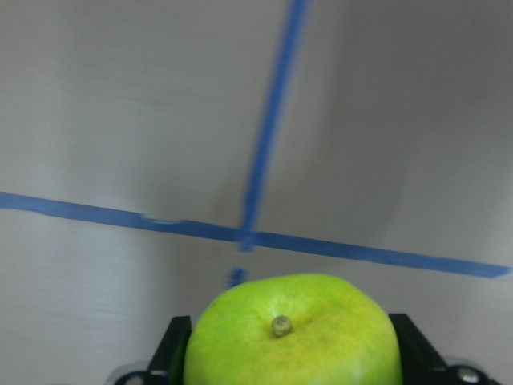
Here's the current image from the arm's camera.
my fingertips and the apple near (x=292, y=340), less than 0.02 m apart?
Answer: nope
